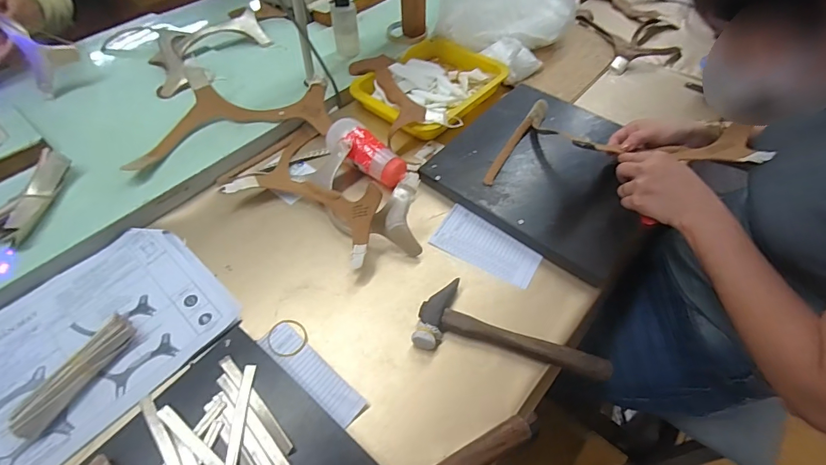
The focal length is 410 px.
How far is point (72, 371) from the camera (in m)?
0.420
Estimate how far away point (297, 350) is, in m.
0.473
